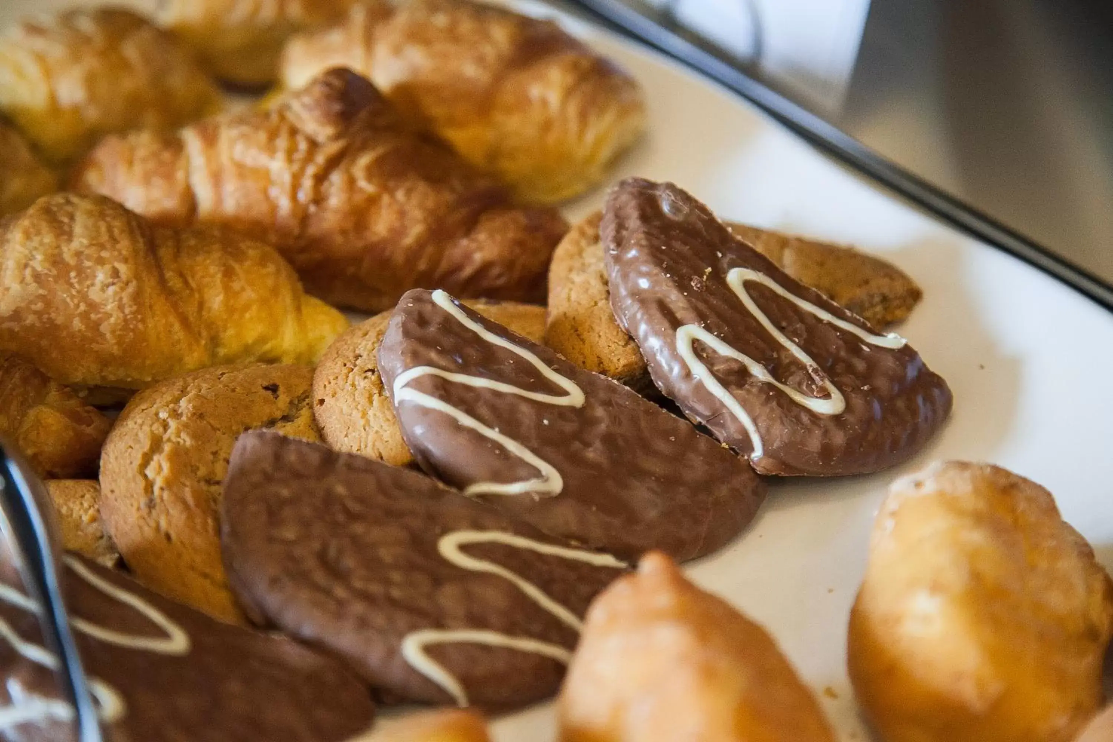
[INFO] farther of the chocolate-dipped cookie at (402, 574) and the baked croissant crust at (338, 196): the baked croissant crust
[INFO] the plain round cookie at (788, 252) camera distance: 33.8 cm
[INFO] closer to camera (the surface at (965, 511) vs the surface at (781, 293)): the surface at (965, 511)
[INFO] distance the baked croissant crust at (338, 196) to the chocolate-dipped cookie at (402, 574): 11.5 cm
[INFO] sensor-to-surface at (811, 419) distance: 29.9 cm
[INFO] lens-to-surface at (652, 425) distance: 29.9 cm
